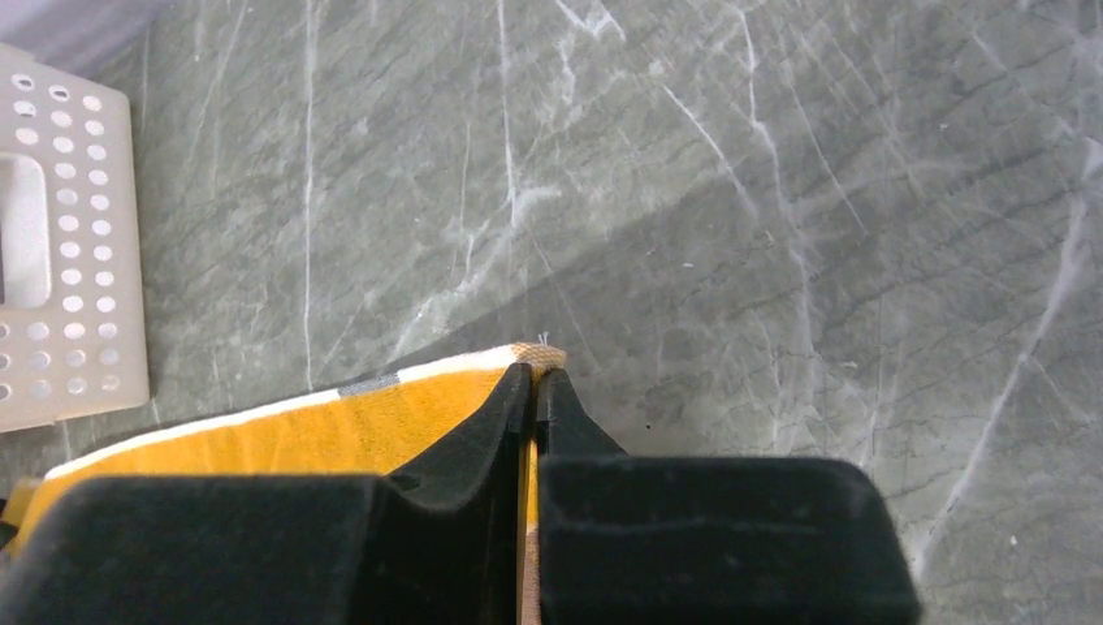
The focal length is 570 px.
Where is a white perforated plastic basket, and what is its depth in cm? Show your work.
Position in the image: (74, 374)
Opposite edges: (74, 77), (74, 416)
Span in pixels = 416 − 77 = 339 px
Real span ≈ 18.9 cm
Distance from the camera = focal length × real span ÷ span in pixels = 570 × 18.9 ÷ 339 = 31.8 cm
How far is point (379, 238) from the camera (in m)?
0.26
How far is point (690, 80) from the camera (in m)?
0.19
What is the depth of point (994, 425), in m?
0.15
